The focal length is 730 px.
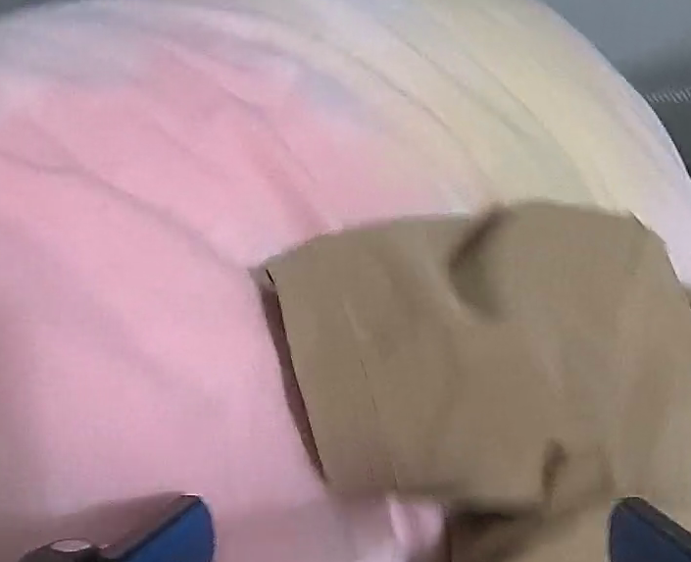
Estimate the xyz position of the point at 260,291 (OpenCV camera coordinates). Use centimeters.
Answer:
(-2.5, 0.3, 21.4)

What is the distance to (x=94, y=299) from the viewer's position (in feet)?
0.582

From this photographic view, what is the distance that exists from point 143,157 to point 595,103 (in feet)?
1.052

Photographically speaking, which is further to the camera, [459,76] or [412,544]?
[459,76]

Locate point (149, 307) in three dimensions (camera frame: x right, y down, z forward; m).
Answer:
(-0.052, 0.006, 0.187)

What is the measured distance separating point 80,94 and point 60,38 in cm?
3.5

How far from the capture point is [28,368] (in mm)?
159

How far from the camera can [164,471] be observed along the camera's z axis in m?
0.172

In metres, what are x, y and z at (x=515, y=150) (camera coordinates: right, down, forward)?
(0.082, -0.065, 0.350)

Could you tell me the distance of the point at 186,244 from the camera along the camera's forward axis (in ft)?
0.663

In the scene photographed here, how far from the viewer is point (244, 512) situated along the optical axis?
0.182 metres

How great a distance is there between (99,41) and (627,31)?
1.453m

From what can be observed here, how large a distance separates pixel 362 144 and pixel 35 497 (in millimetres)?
177

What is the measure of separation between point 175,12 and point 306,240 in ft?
0.355

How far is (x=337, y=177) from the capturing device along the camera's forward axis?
0.256 m

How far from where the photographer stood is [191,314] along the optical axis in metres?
0.195

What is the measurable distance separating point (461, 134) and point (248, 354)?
169mm

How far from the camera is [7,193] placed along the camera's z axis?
0.173 metres

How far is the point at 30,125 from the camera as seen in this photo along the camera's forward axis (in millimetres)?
189
